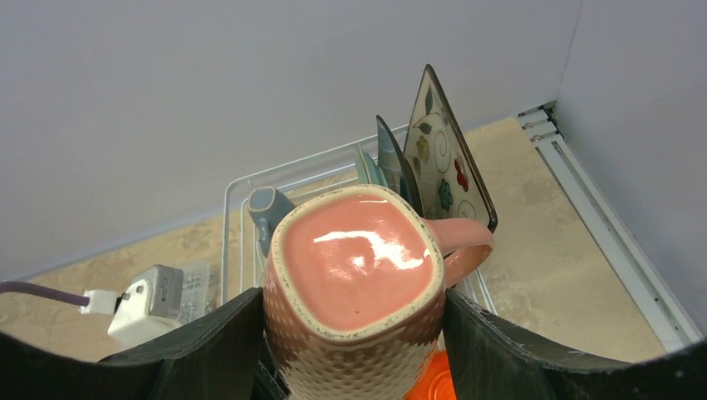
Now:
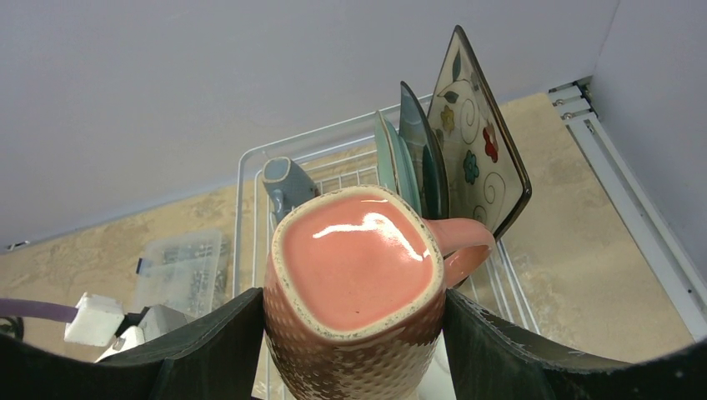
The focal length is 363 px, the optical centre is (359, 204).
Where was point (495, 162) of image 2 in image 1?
[466, 191]
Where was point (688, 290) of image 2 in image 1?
[655, 299]
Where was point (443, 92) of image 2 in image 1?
[418, 123]
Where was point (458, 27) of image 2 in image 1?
[428, 66]
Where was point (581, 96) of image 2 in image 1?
[548, 119]
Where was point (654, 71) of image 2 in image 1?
[608, 97]
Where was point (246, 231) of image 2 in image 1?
[233, 260]
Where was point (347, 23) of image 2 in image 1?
[325, 61]
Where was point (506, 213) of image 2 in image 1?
hidden
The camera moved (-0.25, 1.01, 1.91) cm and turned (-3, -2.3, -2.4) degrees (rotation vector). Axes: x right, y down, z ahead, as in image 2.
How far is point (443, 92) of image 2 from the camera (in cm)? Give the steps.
Match in image 1: (418, 123)
Lens distortion: small
Without the rotation = (418, 123) rotated by (3, 2.3, 2.4) degrees = (438, 105)
Parallax in y = 105 − 92 = 13 px
Pixels from centre = 105 − 204 = -99 px
Depth = (focal length × move down − pixels from centre × move ahead) ÷ parallax = (363 × 1.01 − (-99) × 1.91) ÷ 13 = (366.63 − (-189.09)) ÷ 13 = 555.72 ÷ 13 = 42.7 cm
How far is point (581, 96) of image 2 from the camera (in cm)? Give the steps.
Match in image 1: (548, 119)
Lens distortion: small
Without the rotation = (548, 119) rotated by (3, 2.3, 2.4) degrees = (574, 105)
Parallax in y = 105 − 96 = 9 px, too small to triangulate
Depth by eye ≈ 57.3 cm
